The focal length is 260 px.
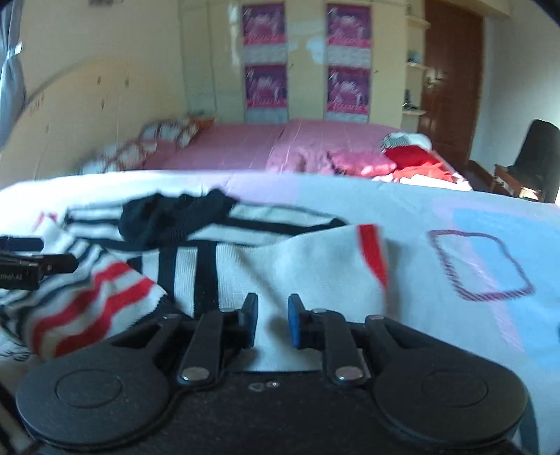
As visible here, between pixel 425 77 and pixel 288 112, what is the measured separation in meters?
1.64

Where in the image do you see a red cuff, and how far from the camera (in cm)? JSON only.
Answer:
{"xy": [372, 252], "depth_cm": 21.0}

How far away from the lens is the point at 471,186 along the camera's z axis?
6.784 feet

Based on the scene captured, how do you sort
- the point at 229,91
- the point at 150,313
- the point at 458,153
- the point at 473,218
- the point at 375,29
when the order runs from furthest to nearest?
1. the point at 458,153
2. the point at 229,91
3. the point at 375,29
4. the point at 473,218
5. the point at 150,313

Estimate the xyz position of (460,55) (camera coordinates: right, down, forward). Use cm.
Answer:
(209.4, -208.7, 180.9)

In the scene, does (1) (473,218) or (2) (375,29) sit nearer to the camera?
(1) (473,218)

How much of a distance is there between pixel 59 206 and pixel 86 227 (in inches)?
5.88

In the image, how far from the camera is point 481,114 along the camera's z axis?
2.15 metres

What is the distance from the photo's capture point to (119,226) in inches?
10.98

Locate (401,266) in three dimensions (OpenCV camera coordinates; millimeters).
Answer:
(117, 25, 223)

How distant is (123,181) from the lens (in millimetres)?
389

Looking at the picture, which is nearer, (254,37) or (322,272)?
(322,272)

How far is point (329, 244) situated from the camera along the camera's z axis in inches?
8.57

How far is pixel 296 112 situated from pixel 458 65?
2054 mm

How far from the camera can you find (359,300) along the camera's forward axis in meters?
0.17

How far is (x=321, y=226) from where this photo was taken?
0.25 metres

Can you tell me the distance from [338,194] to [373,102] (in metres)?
2.27

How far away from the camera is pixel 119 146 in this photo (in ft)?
3.57
